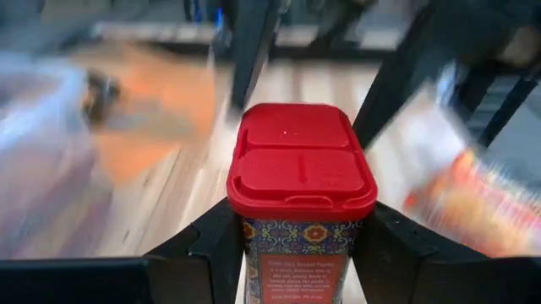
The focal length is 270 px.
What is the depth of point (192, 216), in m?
0.287
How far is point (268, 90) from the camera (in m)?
0.469
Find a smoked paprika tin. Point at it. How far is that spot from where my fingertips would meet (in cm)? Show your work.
Where the fingertips would meet: pixel (297, 202), depth ≈ 11.0 cm
Smoked paprika tin: pixel (303, 189), depth ≈ 8.1 cm
Ahead = object depth - fingertip depth = 8.1 - 11.0 = -2.9 cm
Right of the fingertips ≈ -0.1 cm
Down from the fingertips ≈ -0.9 cm
Straight-line distance = sqrt(ahead^2 + right^2 + down^2) = sqrt((-2.9)^2 + (-0.1)^2 + (-0.9)^2) = 3.0 cm
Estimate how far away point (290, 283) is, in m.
0.100
